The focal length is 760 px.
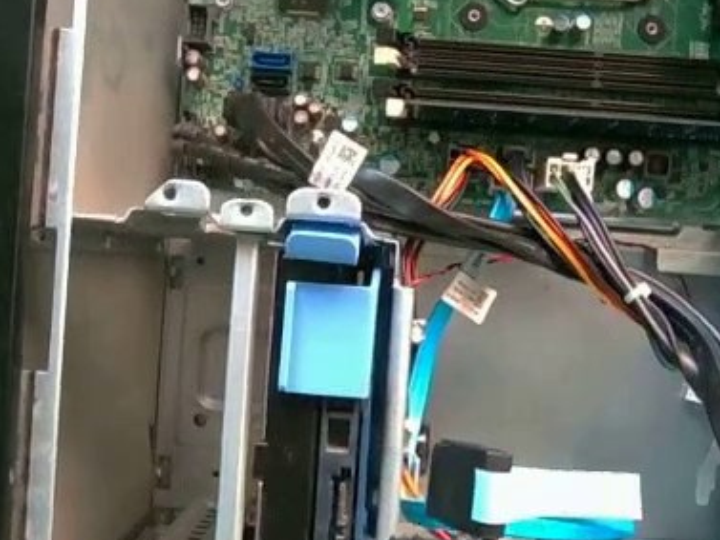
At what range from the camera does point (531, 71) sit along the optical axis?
30.5 centimetres

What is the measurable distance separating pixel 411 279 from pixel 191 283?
11.6cm

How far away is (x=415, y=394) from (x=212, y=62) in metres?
0.16

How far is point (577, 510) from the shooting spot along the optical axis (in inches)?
6.90

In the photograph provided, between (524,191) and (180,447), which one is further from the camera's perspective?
(180,447)

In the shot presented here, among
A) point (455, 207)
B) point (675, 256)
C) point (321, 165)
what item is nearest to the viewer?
point (321, 165)

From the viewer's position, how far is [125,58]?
0.26 m

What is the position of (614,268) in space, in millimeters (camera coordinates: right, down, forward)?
(88, -1, 258)

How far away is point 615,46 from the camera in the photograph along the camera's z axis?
0.31 meters

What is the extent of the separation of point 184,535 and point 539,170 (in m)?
0.20

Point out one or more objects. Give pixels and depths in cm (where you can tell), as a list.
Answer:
- light blue flat cable (543, 502)
- disk (327, 359): 17.7 cm

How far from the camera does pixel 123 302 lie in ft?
0.92

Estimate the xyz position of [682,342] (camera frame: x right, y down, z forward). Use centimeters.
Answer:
(11.1, 2.5, 25.5)

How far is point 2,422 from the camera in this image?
16.3cm

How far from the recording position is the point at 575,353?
1.092ft

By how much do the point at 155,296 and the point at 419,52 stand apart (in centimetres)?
14.8

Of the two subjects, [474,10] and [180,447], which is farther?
[180,447]

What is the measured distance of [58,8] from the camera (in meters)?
0.17
